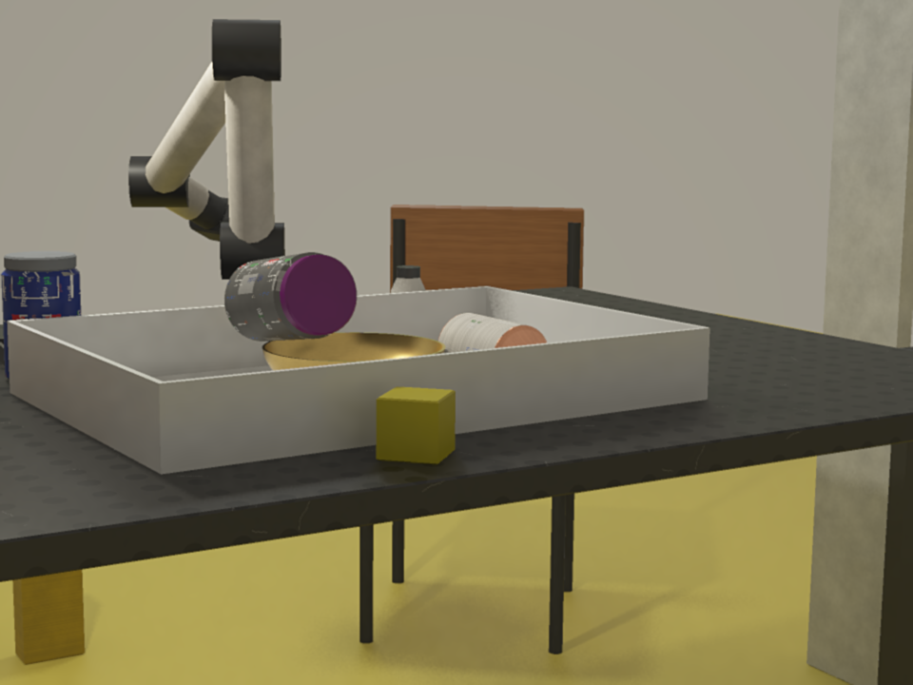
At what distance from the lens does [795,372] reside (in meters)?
1.69

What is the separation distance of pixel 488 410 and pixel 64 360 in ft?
1.31

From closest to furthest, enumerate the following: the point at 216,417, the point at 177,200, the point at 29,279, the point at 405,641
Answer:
the point at 216,417, the point at 29,279, the point at 177,200, the point at 405,641

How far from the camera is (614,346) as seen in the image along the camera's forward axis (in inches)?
57.17

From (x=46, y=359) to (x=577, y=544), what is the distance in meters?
2.38

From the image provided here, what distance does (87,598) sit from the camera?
3213 millimetres

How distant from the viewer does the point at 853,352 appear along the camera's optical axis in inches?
72.28

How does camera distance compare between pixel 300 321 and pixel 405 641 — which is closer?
pixel 300 321

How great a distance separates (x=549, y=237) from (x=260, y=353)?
1579mm

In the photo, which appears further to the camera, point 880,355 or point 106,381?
point 880,355

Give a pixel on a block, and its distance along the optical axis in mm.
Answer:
(416, 425), 1241 mm

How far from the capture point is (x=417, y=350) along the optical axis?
62.44 inches

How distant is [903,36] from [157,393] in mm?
1785

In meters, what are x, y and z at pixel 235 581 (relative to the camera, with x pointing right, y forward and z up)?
(-0.498, 3.337, -0.539)

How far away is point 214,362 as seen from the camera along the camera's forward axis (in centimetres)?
164.9

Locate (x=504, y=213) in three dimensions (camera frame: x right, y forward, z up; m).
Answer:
(0.103, 3.186, 0.277)

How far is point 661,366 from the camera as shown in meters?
1.49

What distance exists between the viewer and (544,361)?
55.35 inches
